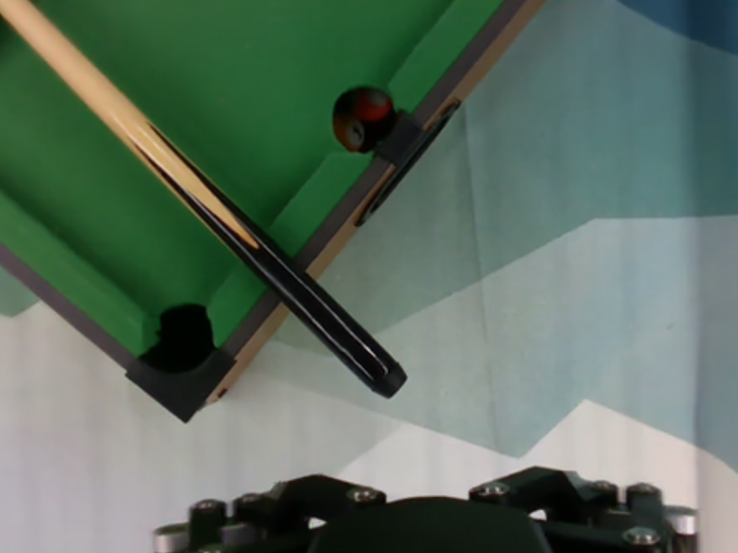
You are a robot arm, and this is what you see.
camera-to-point at (593, 88) distance: 0.44 m
the point at (296, 425) depth: 0.45 m
range to the point at (473, 58): 0.37 m
Distance (the point at (284, 42), the point at (679, 288)): 0.26 m
distance camera to the point at (378, 274): 0.45 m
the point at (284, 42) distance from viewpoint: 0.39 m
